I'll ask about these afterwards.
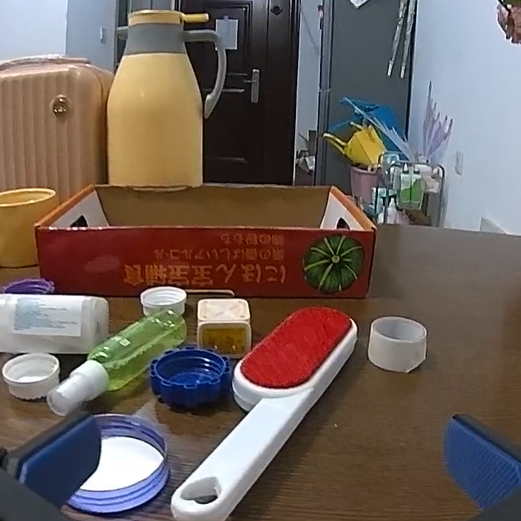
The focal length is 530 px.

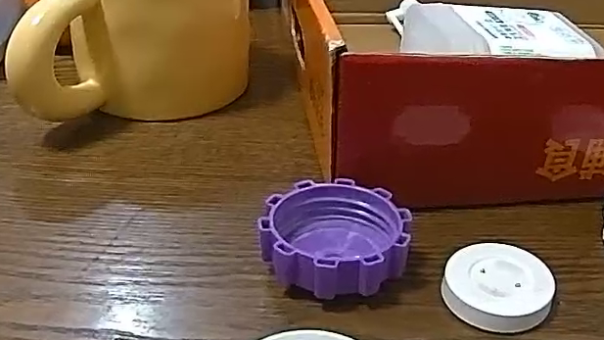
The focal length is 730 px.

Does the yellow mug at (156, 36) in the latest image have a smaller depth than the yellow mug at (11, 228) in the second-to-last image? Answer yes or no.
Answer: yes
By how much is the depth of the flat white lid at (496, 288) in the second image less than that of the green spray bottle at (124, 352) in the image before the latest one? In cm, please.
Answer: 10.0 cm
